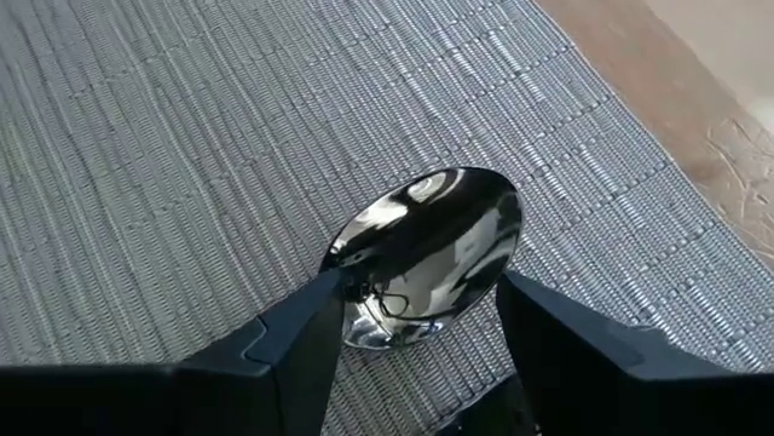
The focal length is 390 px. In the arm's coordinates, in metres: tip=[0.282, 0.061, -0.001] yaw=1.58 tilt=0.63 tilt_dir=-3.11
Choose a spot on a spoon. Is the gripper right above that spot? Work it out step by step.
Spoon: at (423, 256)
Spot straight below the gripper: (422, 287)
Gap right in the image ≈ 0.001 m
Gap up in the image ≈ 0.008 m
Image right, in the arm's axes = (cos(yaw), sin(yaw)) = (cos(1.58), sin(1.58)) = (-0.009, 1.000)
Image up, in the arm's axes = (-sin(yaw), cos(yaw)) = (-1.000, -0.009)
Move = gap right × image right + gap up × image up = 0.001 × (-0.009, 1.000) + 0.008 × (-1.000, -0.009) = (-0.008, 0.001) m
New position = tip + move = (0.282, 0.061) + (-0.008, 0.001) = (0.274, 0.062) m
Length of the move = √((-0.008)² + 0.001²) = 0.008 m
Lined up (within 0.02 m)? 0.008 < 0.02, so yes
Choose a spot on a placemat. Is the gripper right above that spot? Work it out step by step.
Placemat: at (183, 159)
Spot straight below the gripper: (422, 287)
Gap right in the image ≈ -0.080 m
Gap up in the image ≈ 0.044 m
Image right, in the arm's axes = (cos(yaw), sin(yaw)) = (cos(1.58), sin(1.58)) = (-0.009, 1.000)
Image up, in the arm's axes = (-sin(yaw), cos(yaw)) = (-1.000, -0.009)
Move = gap right × image right + gap up × image up = -0.080 × (-0.009, 1.000) + 0.044 × (-1.000, -0.009) = (-0.043, -0.080) m
New position = tip + move = (0.282, 0.061) + (-0.043, -0.080) = (0.239, -0.019) m
Length of the move = √((-0.043)² + (-0.080)²) = 0.091 m
Lined up (within 0.02 m)? 0.091 ≥ 0.02, so no
